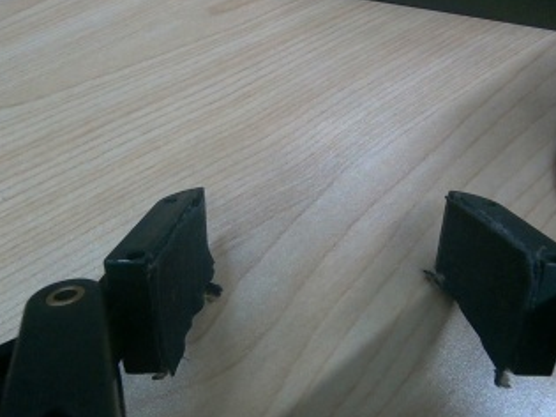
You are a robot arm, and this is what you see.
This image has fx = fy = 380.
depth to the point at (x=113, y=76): 5.5 inches
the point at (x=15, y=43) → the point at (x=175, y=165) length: 3.5 inches
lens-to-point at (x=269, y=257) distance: 4.2 inches
